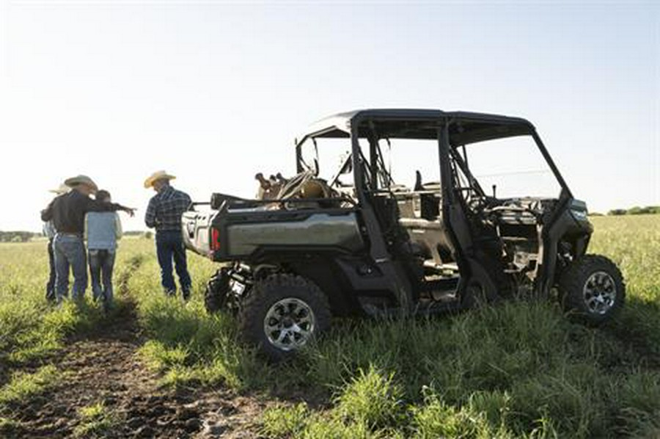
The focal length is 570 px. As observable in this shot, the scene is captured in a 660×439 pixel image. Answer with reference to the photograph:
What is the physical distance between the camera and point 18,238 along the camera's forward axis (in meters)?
60.6

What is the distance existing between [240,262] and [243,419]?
2173 millimetres

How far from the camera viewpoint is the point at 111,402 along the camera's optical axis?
430 centimetres

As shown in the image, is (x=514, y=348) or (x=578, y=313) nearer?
(x=514, y=348)

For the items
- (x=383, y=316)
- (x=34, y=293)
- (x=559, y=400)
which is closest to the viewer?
(x=559, y=400)

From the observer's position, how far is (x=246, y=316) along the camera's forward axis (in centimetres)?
484

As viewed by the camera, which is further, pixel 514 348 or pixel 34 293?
pixel 34 293

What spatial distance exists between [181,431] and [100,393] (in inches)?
46.7

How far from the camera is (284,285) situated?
4.95 m

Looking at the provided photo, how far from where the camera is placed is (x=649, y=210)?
201 ft

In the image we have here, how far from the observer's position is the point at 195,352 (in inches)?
208

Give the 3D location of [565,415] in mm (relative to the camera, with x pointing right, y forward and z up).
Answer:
(1426, 3445, -1190)

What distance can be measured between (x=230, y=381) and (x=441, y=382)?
1668mm

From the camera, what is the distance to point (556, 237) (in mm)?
5855

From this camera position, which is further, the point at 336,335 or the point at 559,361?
the point at 336,335

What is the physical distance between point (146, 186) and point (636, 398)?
22.6 feet

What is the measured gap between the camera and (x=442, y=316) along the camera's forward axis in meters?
5.79

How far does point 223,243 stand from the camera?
4.88 metres

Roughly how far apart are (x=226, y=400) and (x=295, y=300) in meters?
1.08

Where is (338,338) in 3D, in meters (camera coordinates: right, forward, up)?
(0.07, 4.86, -1.01)

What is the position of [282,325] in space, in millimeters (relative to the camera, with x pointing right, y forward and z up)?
(-417, 5008, -934)

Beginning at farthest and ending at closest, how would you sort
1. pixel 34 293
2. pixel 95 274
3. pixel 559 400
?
pixel 34 293, pixel 95 274, pixel 559 400

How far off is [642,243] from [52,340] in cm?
1276
